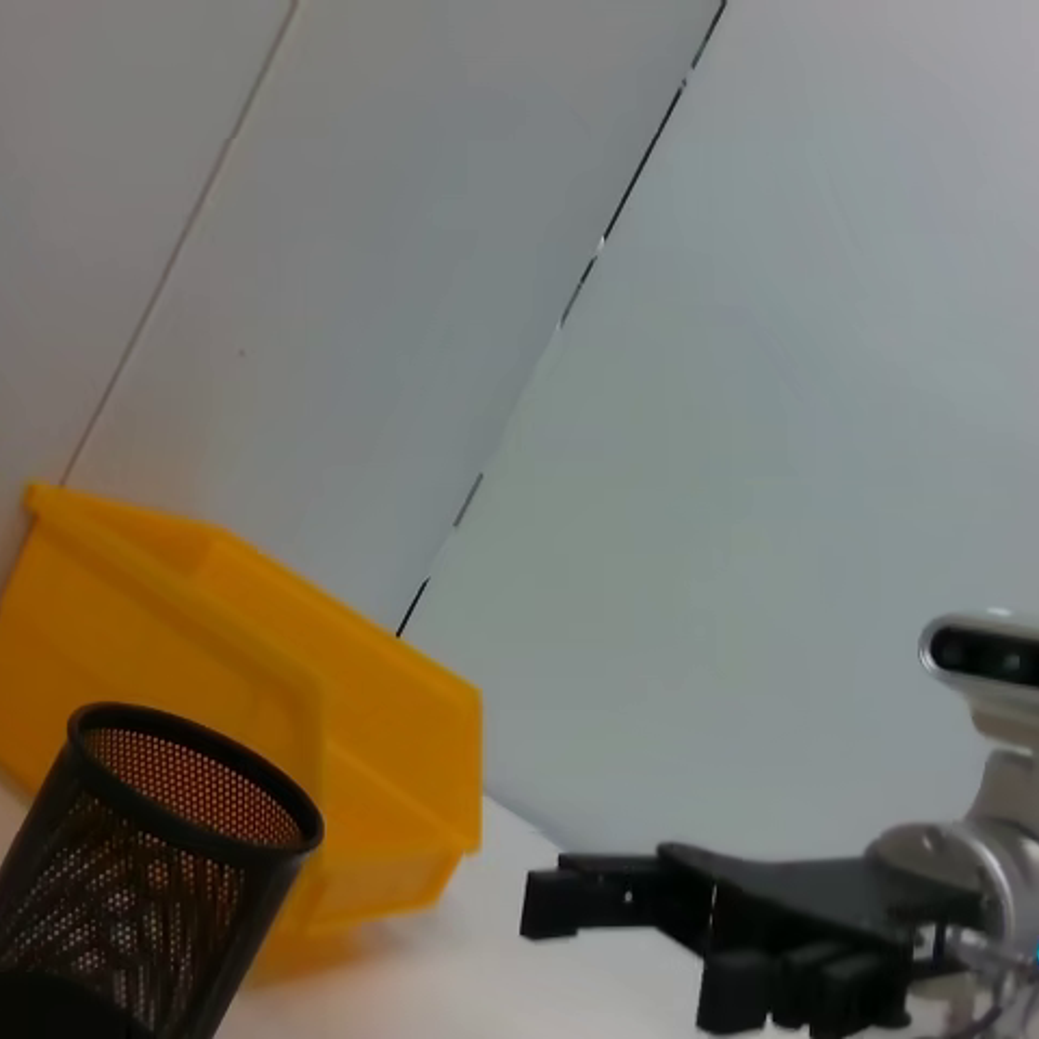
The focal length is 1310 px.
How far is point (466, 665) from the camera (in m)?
0.97
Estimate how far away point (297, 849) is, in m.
0.38
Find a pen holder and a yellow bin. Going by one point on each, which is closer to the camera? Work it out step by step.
Pen holder: pixel (165, 843), depth ≈ 36.1 cm
Yellow bin: pixel (130, 605), depth ≈ 56.1 cm
Depths: 36.1 < 56.1
Answer: pen holder
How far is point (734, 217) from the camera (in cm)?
91.5
